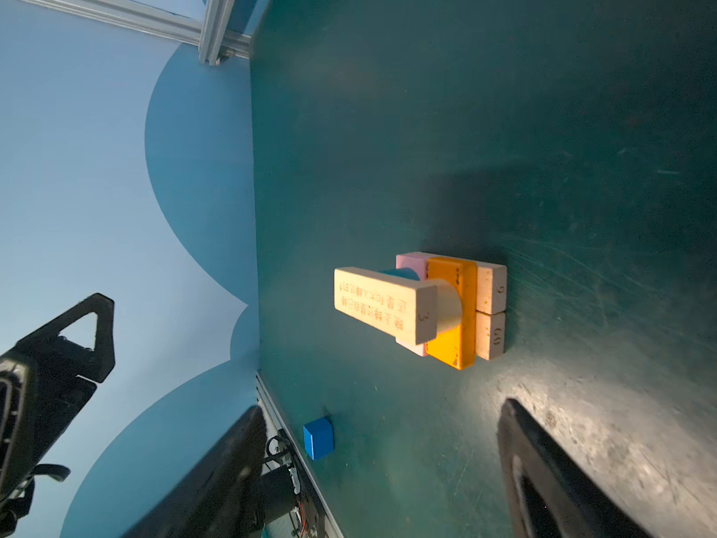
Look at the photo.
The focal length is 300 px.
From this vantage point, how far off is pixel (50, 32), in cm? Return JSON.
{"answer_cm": 51.4}
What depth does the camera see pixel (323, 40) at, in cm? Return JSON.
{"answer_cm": 33.5}
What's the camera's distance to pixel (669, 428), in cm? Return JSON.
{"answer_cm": 11.7}
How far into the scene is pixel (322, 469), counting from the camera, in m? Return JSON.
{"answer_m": 0.456}
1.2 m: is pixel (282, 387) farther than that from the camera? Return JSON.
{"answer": false}
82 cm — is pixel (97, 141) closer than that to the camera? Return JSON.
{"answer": true}
